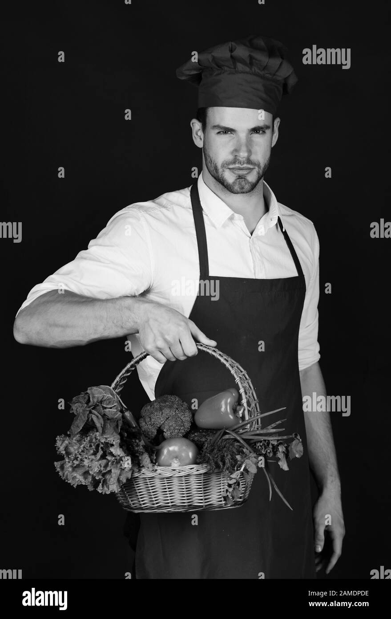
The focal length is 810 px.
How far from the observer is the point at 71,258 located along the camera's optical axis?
10.9 feet

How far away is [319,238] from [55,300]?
5.71 feet

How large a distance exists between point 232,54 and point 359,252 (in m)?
1.36

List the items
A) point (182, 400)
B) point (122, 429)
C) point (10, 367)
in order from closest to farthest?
point (122, 429)
point (182, 400)
point (10, 367)

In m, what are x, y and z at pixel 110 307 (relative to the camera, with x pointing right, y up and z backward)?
(-0.21, 0.00, -1.96)

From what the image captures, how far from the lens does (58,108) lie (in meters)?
3.29

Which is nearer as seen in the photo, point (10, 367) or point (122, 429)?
point (122, 429)

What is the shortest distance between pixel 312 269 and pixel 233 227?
378 millimetres

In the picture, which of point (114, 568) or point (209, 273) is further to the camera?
point (114, 568)

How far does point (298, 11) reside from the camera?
3402 millimetres

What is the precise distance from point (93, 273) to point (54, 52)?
1.48 meters

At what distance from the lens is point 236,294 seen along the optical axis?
2332mm

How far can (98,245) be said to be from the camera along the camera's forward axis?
225 cm

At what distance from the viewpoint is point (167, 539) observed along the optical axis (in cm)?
218

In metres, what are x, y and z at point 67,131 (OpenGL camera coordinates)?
(-0.52, 0.73, -3.30)

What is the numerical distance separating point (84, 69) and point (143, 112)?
297 mm

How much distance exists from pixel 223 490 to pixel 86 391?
1.24 feet

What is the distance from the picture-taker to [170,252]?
7.64 feet

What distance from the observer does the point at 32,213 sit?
3270 millimetres

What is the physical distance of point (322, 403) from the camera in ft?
8.75

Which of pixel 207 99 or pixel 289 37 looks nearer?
pixel 207 99

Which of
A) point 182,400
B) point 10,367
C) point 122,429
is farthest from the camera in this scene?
point 10,367

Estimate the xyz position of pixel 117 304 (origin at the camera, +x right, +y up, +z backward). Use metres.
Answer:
(-0.19, 0.01, -1.96)
